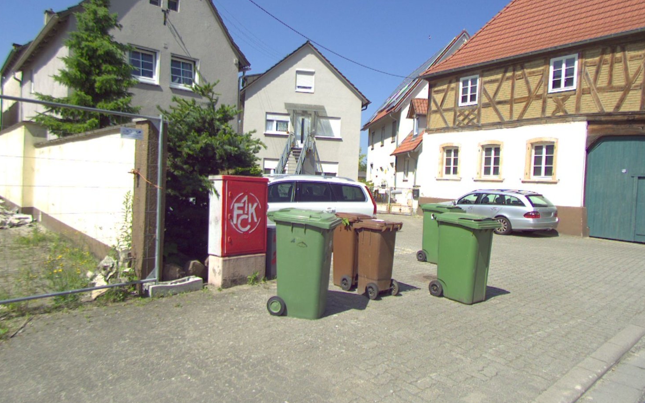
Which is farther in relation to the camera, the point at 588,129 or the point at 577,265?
the point at 588,129

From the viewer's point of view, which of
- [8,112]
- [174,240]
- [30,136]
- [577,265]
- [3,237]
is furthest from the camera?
[8,112]

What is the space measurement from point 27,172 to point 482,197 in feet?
47.2

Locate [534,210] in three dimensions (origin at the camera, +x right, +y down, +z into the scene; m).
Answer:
(6.77, 0.26, 14.55)

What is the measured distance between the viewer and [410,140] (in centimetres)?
3044

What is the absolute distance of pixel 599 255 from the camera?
10.4 m

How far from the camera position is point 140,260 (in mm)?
4952

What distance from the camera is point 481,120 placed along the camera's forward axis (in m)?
18.6

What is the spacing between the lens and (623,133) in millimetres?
14812

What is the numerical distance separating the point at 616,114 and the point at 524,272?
9.94m

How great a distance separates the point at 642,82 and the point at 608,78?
3.28 feet

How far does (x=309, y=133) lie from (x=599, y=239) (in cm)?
1661

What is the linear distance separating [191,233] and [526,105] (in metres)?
15.0

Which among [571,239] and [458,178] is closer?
[571,239]

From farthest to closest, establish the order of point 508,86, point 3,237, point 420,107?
point 420,107
point 508,86
point 3,237

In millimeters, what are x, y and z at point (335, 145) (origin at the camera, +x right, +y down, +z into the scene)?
(815, -3371, 27299)

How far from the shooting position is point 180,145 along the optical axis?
5696 millimetres

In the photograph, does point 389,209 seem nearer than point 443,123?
No

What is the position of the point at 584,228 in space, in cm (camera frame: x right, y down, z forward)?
(879, 86, 1534)

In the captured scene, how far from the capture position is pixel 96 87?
32.9ft

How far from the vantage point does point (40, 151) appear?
33.8ft

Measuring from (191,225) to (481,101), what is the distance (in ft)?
51.1

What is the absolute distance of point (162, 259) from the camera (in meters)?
5.12
